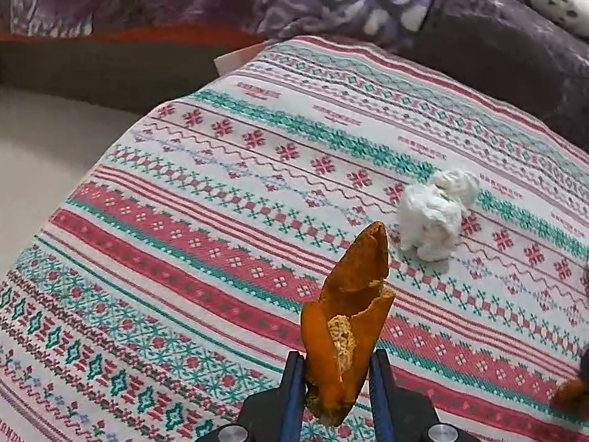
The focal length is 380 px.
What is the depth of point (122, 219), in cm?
21.5
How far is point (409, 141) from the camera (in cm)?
27.9
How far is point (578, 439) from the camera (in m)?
0.20
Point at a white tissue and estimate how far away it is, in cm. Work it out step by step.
Location: (430, 210)
Edge pixels: (401, 197), (461, 222)
Size in pixels = √((461 − 401)² + (222 − 197)²) = 65 px
True size ≈ 4.1 cm
Depth = focal length × true size / size in pixels = 380 × 4.1 / 65 = 24.0 cm
